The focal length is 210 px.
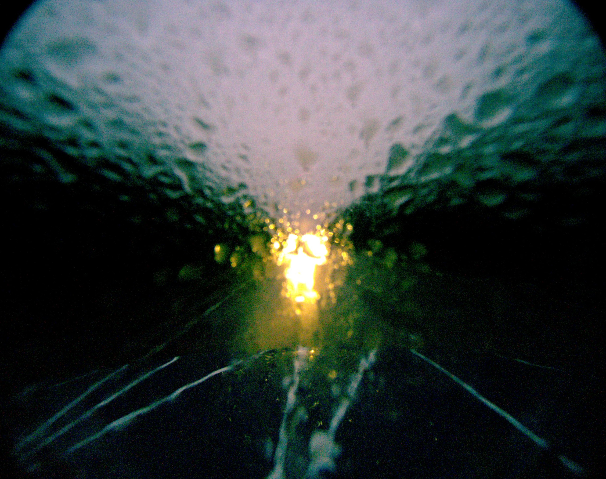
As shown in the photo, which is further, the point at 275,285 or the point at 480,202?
the point at 480,202

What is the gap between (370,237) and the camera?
35704 mm

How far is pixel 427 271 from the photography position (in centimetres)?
982

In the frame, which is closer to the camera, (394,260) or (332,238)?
(394,260)

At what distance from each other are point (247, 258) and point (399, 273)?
23.1 m

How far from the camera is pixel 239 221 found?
2730 cm

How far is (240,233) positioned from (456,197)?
2295 centimetres

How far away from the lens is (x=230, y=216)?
29175 millimetres

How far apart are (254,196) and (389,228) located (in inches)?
2011

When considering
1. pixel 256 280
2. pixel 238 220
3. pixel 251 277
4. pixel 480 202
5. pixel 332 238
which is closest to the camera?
pixel 256 280

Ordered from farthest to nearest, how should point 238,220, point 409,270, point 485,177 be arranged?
point 238,220 > point 485,177 > point 409,270

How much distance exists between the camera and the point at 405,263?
12366 millimetres

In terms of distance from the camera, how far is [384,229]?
28.1 m

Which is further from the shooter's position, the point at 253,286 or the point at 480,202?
the point at 480,202

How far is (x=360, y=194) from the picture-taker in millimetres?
38505

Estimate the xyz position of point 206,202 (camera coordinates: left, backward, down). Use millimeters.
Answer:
(11602, -25288, -4635)

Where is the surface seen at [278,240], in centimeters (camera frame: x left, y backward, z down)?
(681, -5731, -30)

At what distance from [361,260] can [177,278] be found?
37.5 ft

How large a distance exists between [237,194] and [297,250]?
131 ft

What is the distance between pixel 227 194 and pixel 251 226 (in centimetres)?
2697

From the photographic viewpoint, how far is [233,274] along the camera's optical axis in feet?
34.4

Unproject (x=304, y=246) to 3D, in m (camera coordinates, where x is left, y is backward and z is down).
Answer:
(0.02, -22.35, 0.49)

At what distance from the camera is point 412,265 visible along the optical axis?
11.6 metres
